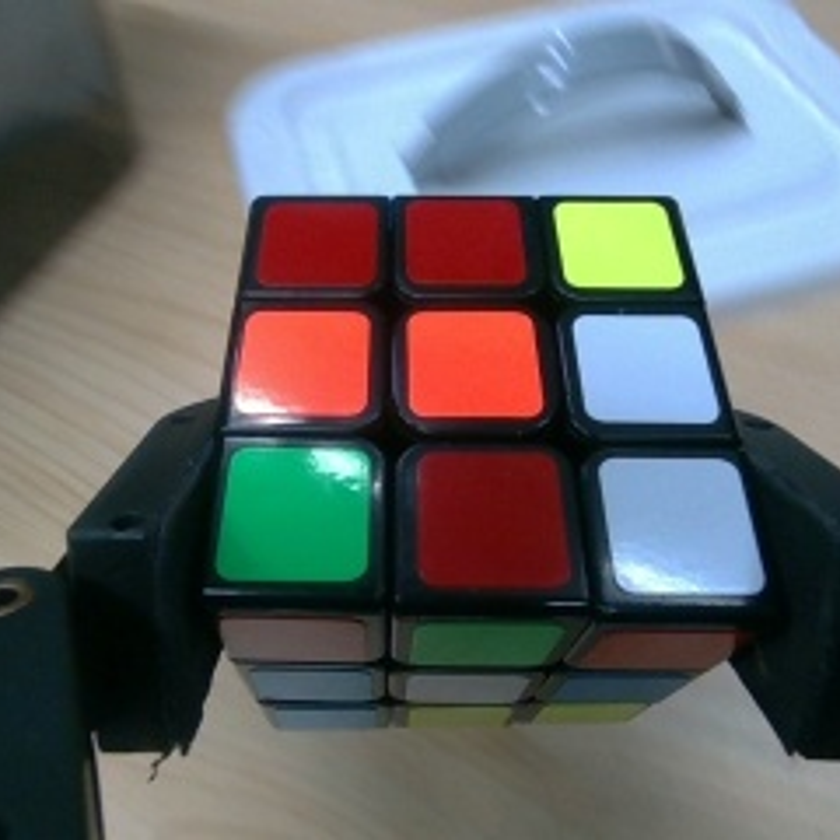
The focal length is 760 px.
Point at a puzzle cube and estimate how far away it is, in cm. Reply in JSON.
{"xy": [491, 568], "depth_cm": 7.3}
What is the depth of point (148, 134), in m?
0.31
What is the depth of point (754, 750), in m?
0.17
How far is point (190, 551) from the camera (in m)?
0.07
